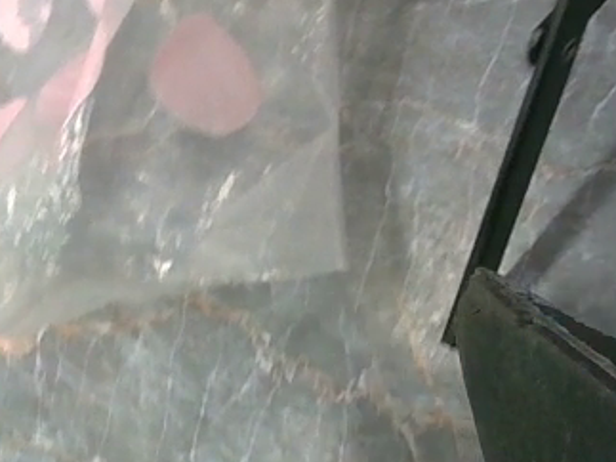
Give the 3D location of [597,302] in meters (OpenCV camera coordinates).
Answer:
(0.056, 0.014, 0.167)

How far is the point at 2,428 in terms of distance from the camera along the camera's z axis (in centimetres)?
23.6

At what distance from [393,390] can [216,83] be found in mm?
86

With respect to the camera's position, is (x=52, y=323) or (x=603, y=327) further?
(x=52, y=323)

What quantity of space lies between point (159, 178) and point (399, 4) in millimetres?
74

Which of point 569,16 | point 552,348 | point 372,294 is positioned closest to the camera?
point 552,348

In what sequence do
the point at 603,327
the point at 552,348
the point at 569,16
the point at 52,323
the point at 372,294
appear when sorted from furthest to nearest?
the point at 52,323
the point at 372,294
the point at 603,327
the point at 569,16
the point at 552,348

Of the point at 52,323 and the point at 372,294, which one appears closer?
the point at 372,294

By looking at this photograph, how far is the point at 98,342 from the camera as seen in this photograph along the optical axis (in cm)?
22.5

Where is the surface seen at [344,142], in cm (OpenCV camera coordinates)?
(0.8, -2.1, 19.8)

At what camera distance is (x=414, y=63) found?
7.58 inches

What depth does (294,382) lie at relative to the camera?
0.640ft

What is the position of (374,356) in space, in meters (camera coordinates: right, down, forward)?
(0.014, 0.028, 0.187)

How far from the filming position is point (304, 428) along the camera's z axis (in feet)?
0.631

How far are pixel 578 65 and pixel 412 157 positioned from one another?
0.039 m

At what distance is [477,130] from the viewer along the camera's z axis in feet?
0.601

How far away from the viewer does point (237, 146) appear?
20.7cm

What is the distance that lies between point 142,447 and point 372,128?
0.330 ft

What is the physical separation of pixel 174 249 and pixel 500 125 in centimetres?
8.7

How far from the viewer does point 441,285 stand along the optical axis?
0.598 feet

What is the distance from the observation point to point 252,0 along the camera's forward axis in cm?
20.7
